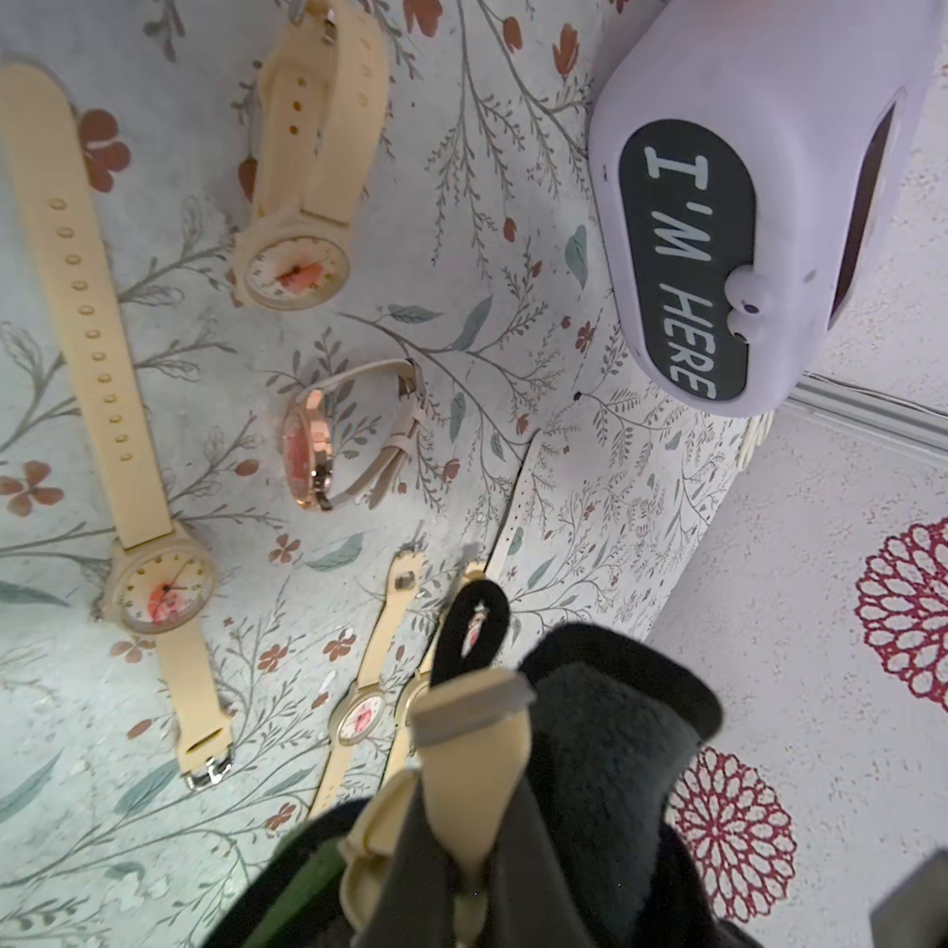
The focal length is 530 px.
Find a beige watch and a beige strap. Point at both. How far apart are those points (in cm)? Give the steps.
Beige watch: pixel (163, 574), depth ≈ 16.5 cm
Beige strap: pixel (26, 100), depth ≈ 10.8 cm
Difference across the image ≈ 10.1 cm
Depth difference = 16.5 - 10.8 = 5.7 cm
Straight-line distance = sqrt(difference across the image^2 + depth difference^2) = sqrt(10.1^2 + 5.7^2) = 11.6 cm
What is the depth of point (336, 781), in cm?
28.4
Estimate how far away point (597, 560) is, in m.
0.45
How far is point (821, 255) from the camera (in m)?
0.21
